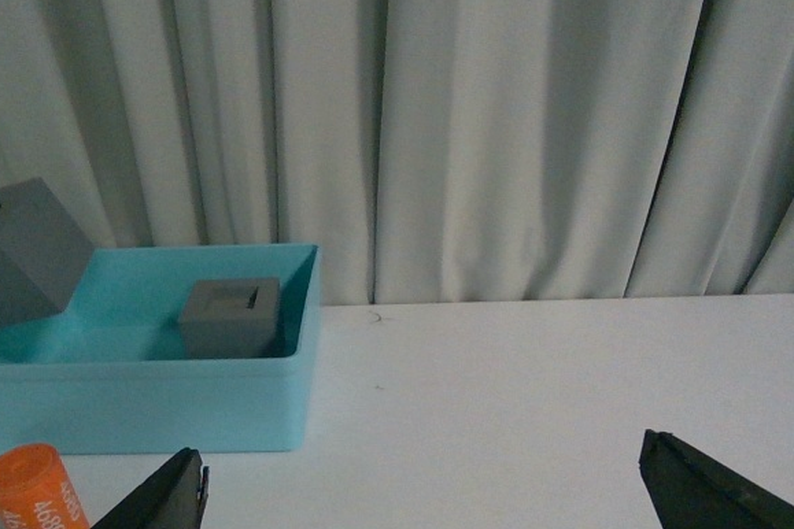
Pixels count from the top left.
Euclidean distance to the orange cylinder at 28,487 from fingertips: 33 centimeters.
